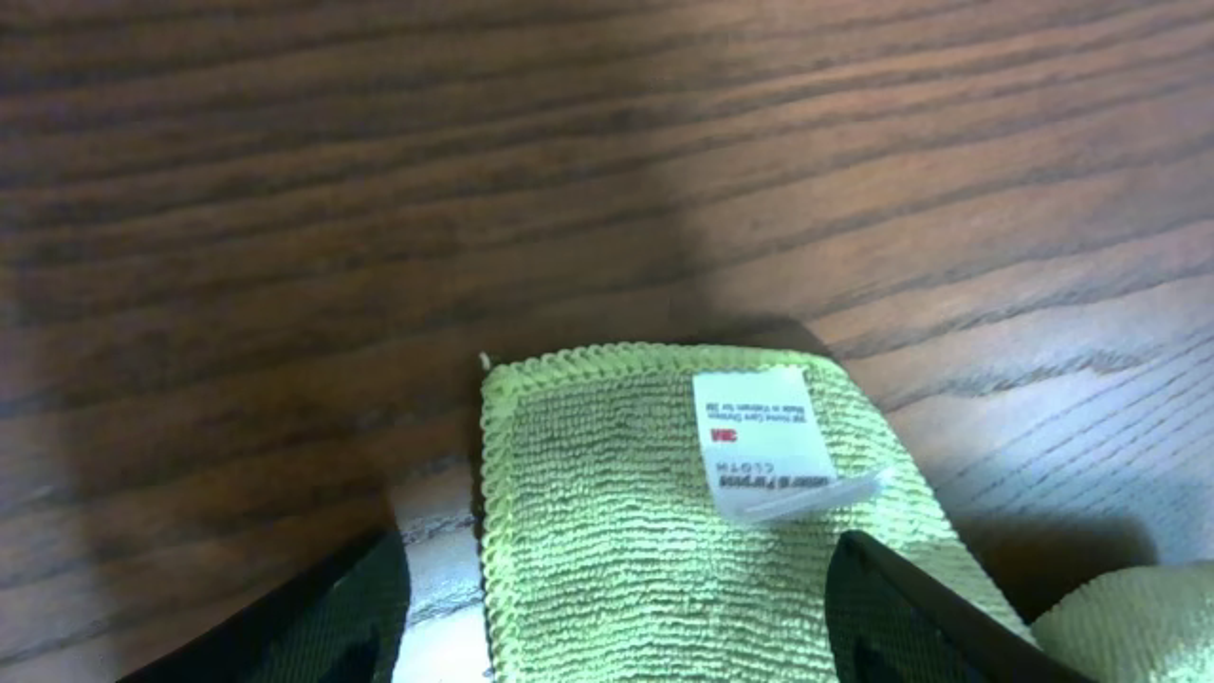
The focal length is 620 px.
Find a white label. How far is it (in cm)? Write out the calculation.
Position in the image: (765, 454)
Endpoints: (737, 373), (779, 501)
Size in the image = sqrt((779 - 737)^2 + (501 - 373)^2) = 135 px
Physical size ≈ 2.3 cm
Distance = focal length * physical size / size in the image = 620 * 2.3 / 135 = 10.6 cm
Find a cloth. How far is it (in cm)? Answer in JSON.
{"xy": [642, 590], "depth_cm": 10.3}
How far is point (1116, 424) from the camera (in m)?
0.164
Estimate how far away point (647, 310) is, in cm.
10.9
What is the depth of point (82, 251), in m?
0.079
